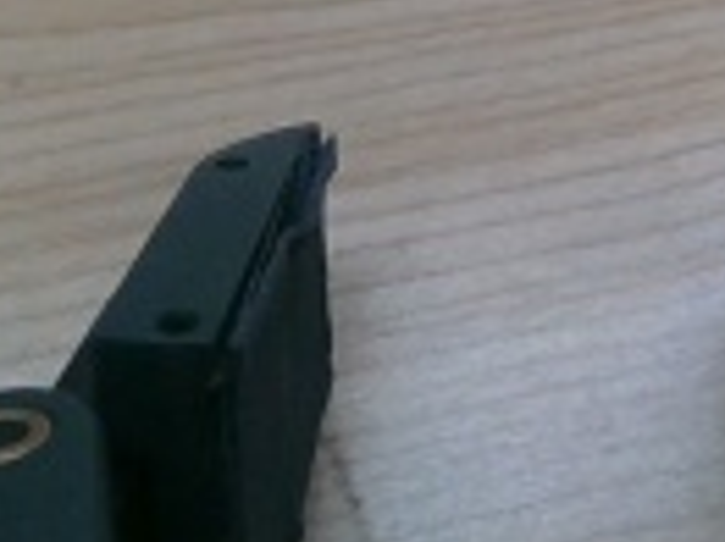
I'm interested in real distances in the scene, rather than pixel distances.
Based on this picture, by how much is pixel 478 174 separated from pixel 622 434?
0.099ft

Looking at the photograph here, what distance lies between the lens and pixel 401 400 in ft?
0.376

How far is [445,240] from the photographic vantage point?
4.76 inches

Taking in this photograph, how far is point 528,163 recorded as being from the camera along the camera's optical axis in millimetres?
124

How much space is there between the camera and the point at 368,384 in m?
0.115

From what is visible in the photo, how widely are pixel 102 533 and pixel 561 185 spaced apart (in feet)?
0.235

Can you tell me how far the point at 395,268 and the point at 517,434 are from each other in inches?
0.80

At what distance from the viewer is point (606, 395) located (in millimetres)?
114

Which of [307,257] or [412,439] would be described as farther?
[412,439]

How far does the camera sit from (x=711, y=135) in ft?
0.407

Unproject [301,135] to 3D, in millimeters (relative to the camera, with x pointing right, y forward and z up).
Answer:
(-5, 101, 11)

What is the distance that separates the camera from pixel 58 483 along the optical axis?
0.067m

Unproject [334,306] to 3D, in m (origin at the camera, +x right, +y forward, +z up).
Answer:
(-0.002, 0.119, -0.003)

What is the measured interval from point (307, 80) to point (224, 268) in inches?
2.11

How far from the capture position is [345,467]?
0.112 meters

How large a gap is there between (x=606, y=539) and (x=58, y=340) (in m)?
0.054

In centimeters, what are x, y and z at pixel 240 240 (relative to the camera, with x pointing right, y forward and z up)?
(-0.8, 8.3, 0.2)

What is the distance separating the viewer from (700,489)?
4.32 inches
